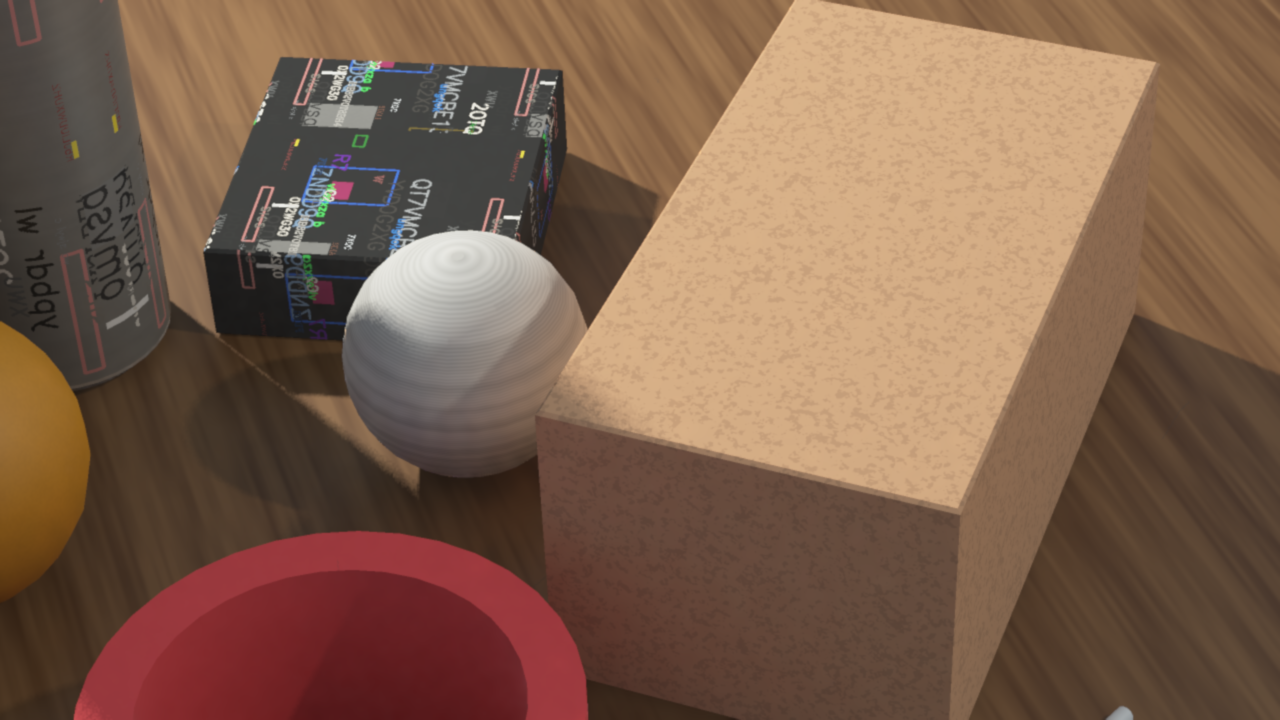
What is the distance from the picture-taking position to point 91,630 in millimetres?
641

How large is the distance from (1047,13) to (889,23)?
0.149 meters

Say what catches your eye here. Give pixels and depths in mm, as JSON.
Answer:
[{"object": "ball", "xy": [459, 351], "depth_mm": 638}]

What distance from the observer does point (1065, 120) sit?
650mm

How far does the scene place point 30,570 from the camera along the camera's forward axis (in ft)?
2.056

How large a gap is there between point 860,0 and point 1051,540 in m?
0.227

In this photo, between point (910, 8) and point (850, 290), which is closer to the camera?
point (850, 290)

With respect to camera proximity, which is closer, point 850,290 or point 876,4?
point 850,290

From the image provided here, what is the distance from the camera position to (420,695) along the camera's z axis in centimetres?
60.5

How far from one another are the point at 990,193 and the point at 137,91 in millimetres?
279

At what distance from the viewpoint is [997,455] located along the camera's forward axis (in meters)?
0.577

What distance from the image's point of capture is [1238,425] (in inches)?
26.83

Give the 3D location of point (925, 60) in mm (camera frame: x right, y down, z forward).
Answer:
(66, -69, 670)

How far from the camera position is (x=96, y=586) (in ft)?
2.139

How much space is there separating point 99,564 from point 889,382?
19.3cm

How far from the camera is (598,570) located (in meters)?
0.601

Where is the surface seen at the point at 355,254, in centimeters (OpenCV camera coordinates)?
(-6.9, -2.5, 69.9)

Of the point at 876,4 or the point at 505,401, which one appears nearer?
the point at 505,401
